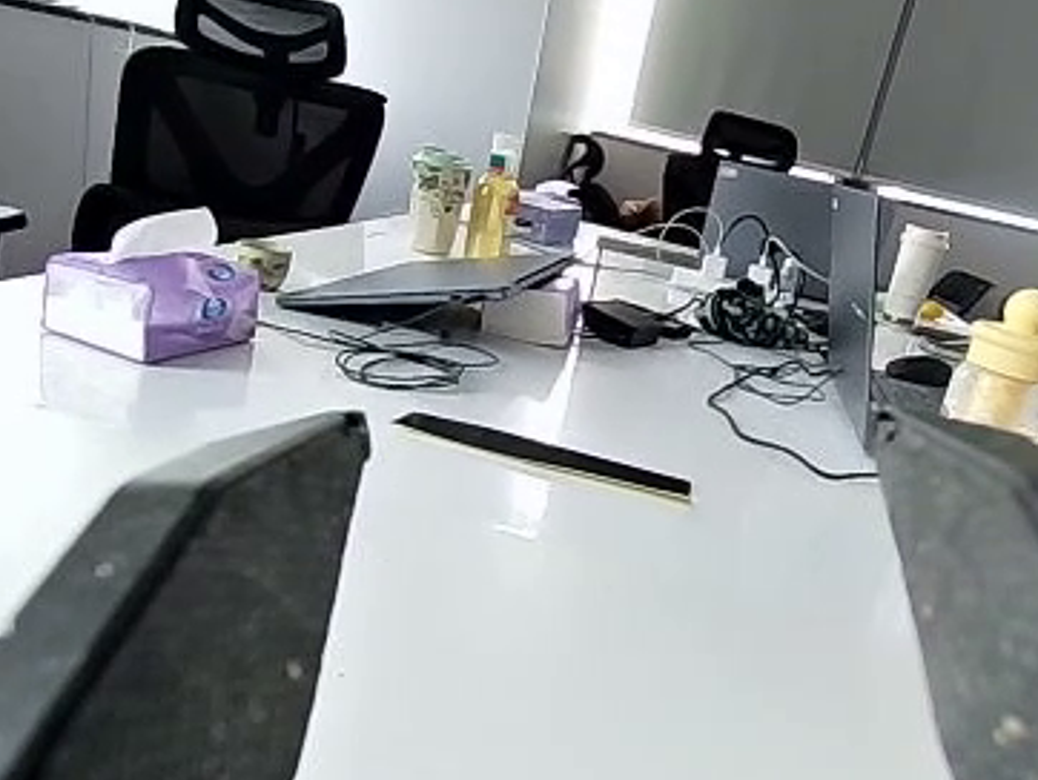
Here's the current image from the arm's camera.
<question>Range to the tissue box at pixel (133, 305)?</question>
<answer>It's about 61.6 cm away.</answer>
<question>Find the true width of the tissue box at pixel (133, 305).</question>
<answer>About 8.0 cm.</answer>
